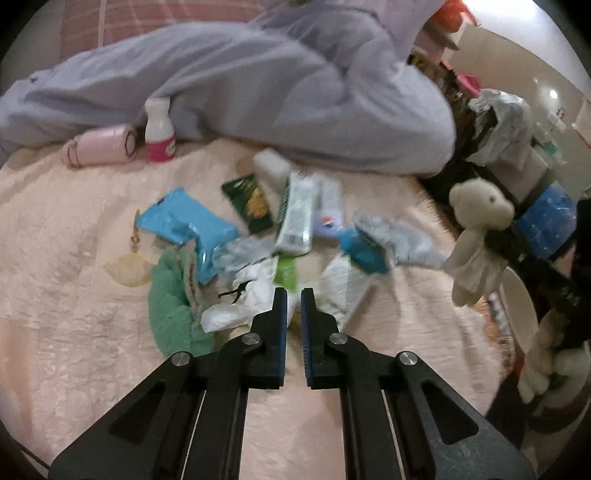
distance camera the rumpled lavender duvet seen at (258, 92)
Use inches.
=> 10.5
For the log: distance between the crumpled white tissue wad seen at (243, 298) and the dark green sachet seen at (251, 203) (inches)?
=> 5.5
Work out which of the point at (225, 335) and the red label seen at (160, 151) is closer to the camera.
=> point at (225, 335)
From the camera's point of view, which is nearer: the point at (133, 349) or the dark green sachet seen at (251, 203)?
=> point at (133, 349)
